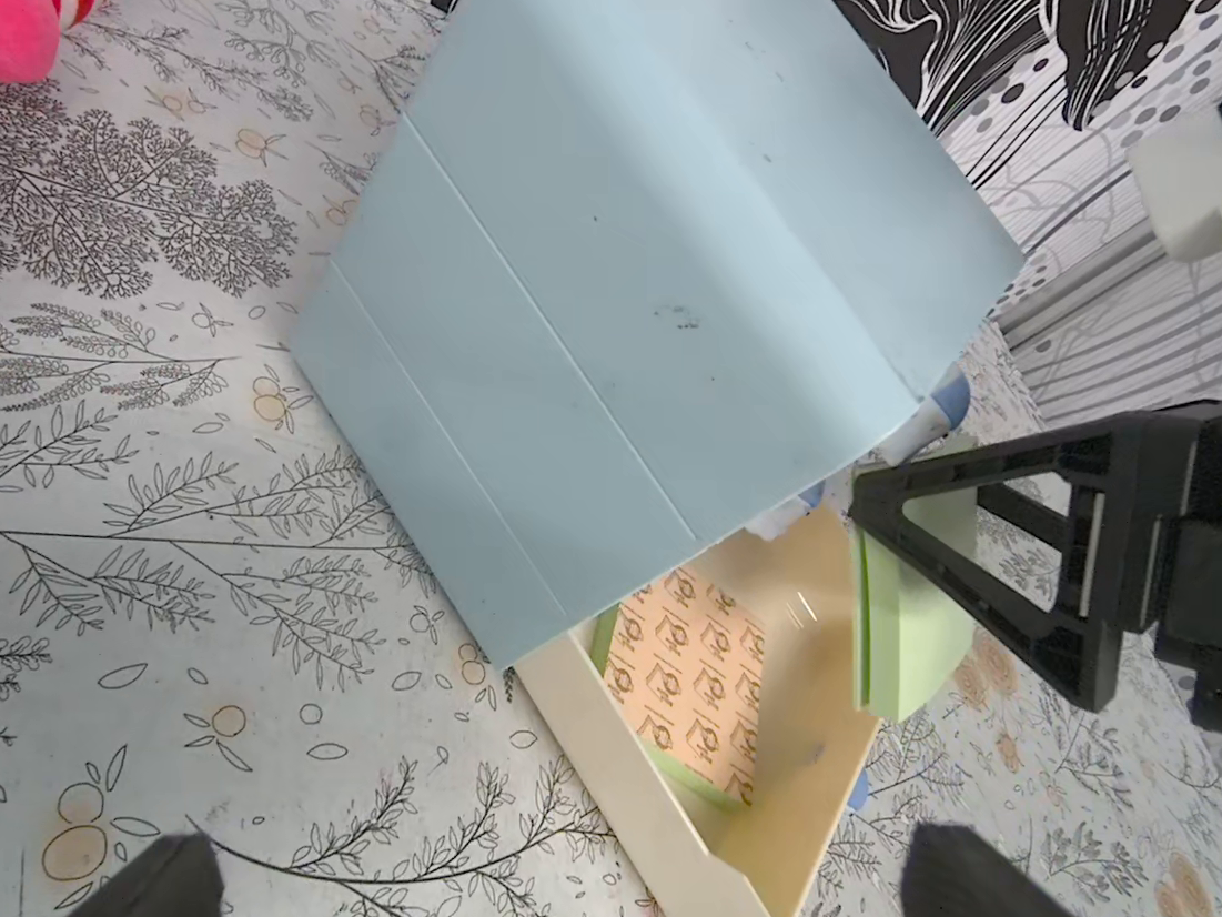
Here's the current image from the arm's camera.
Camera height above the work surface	227 millimeters.
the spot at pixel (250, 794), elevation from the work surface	0 millimeters.
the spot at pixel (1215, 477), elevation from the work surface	189 millimeters.
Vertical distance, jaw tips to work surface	138 millimeters.
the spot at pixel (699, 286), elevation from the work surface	149 millimeters.
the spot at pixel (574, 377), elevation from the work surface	108 millimeters.
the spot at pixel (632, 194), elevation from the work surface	149 millimeters.
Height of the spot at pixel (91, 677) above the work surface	0 millimeters.
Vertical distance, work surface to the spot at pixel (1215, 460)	191 millimeters.
